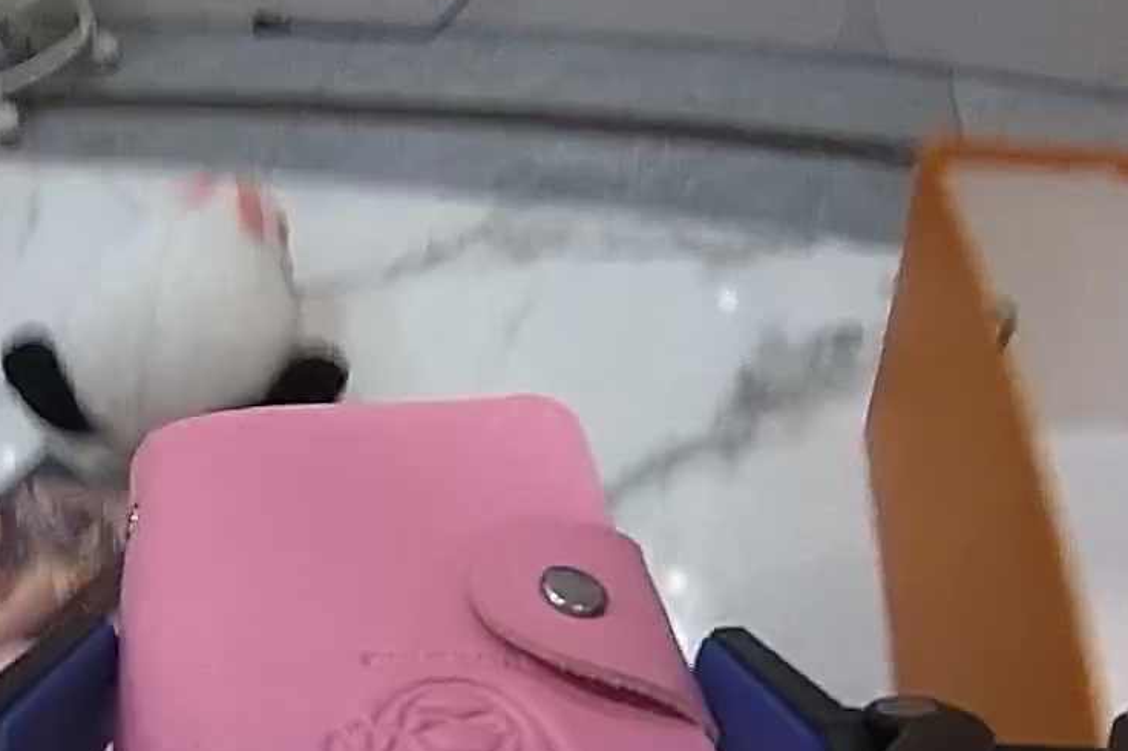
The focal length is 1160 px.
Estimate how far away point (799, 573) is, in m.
0.34
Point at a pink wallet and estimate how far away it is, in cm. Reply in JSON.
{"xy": [411, 704], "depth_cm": 12.9}
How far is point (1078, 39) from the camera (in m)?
1.23
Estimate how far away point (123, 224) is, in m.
0.52
